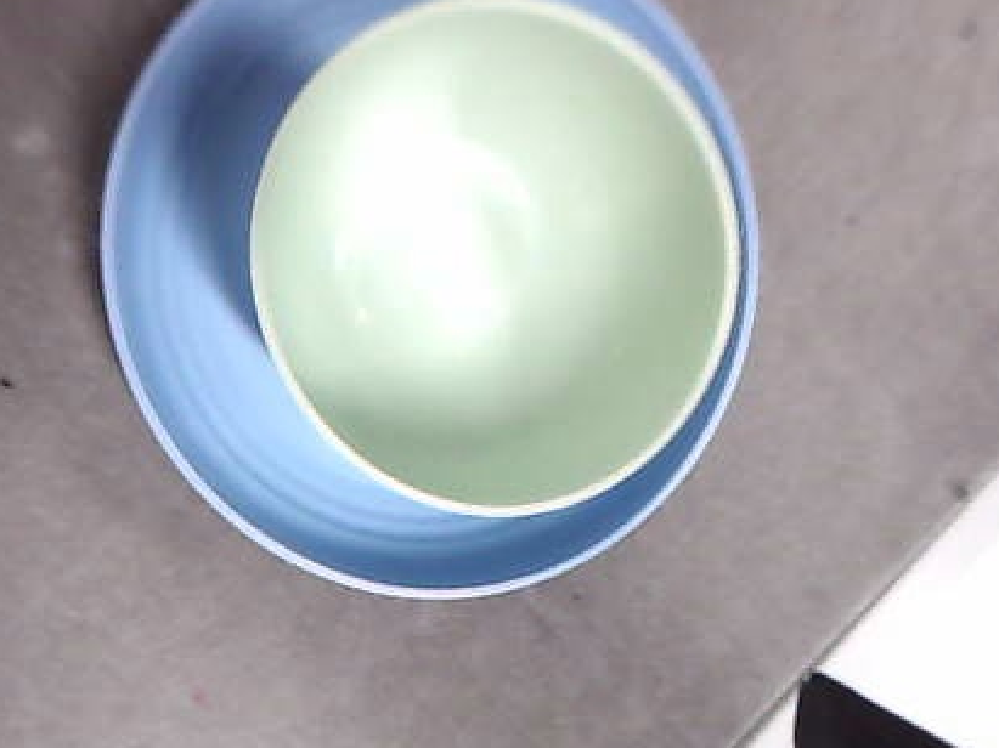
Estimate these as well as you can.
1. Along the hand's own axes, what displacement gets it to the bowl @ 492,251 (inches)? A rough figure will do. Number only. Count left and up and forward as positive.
(-1, +0, +10)
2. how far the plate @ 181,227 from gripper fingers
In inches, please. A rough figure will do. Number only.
9
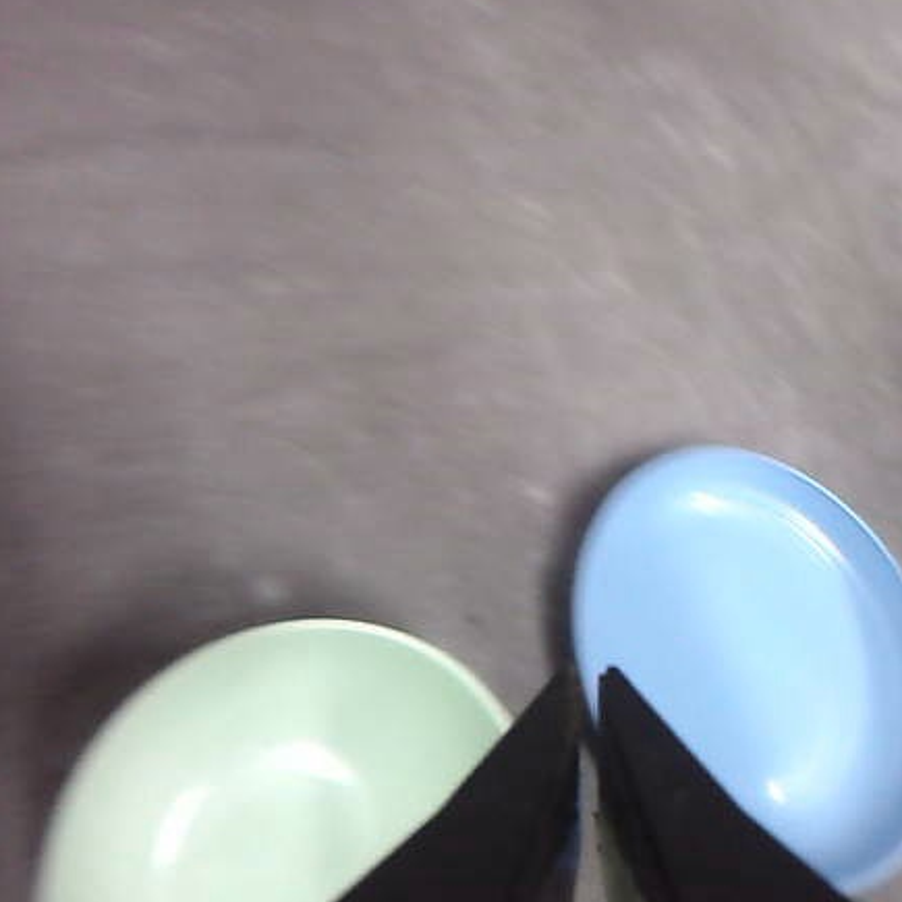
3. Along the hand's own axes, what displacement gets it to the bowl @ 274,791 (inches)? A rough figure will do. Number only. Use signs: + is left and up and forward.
(+4, -6, +6)
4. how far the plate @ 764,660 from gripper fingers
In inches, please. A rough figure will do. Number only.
13
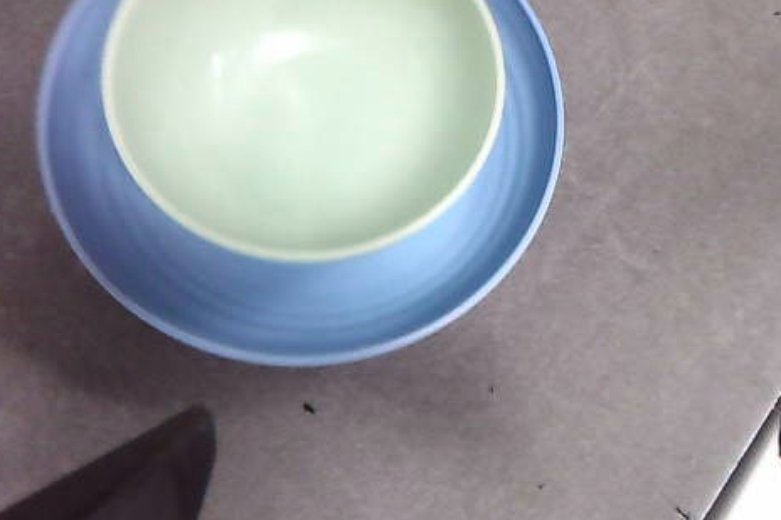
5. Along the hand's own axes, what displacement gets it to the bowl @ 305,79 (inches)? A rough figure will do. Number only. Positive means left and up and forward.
(+3, +1, +8)
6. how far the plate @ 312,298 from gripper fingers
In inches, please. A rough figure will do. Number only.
7
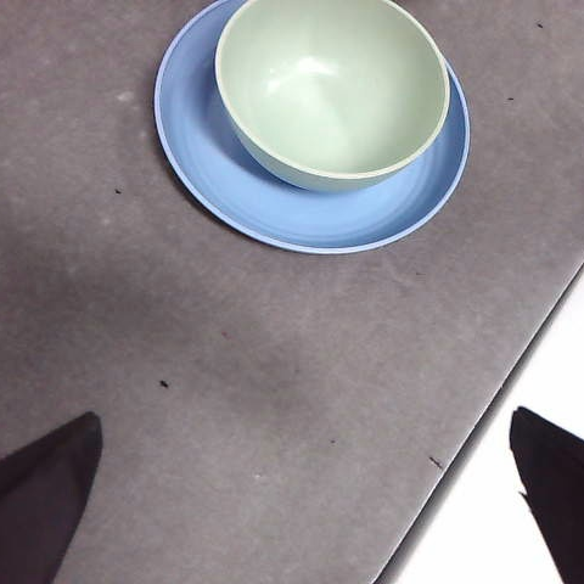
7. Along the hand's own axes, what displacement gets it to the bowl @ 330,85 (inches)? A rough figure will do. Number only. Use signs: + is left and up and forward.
(-1, +3, +12)
